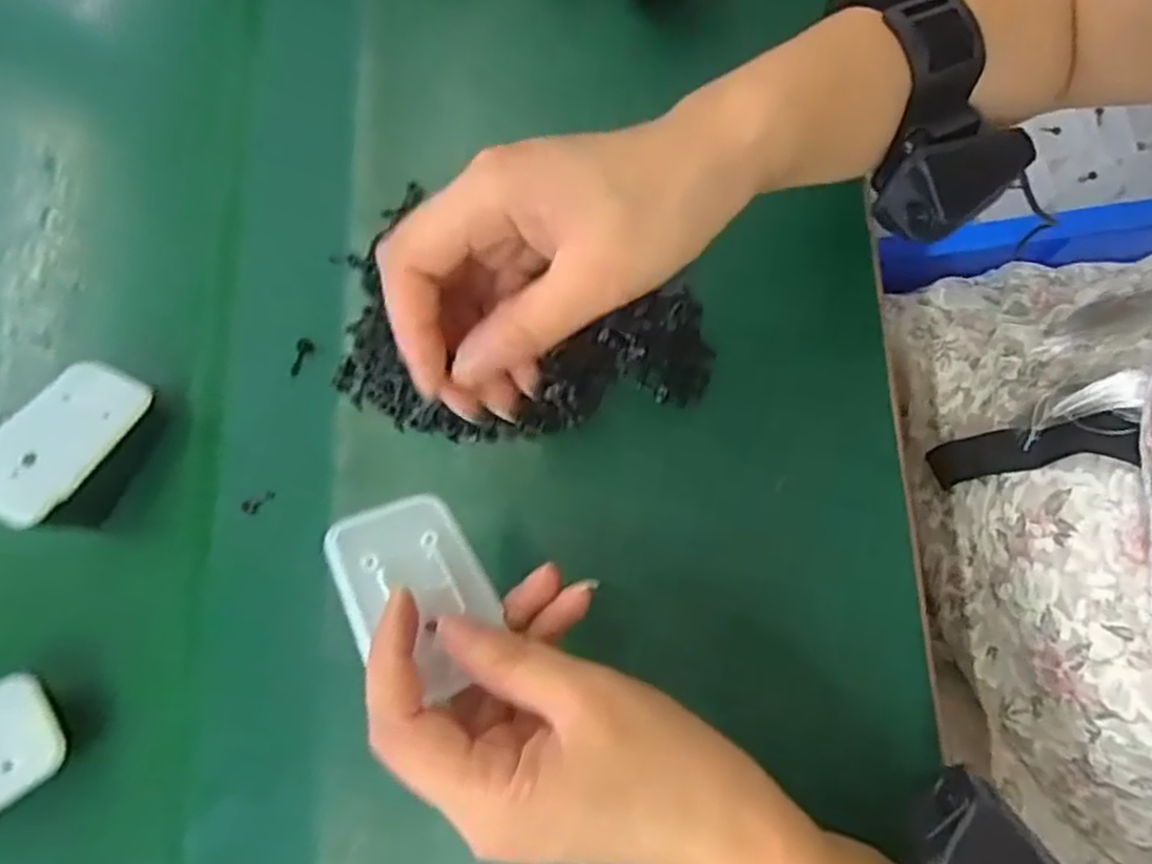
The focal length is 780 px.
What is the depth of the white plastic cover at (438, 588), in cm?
26.6
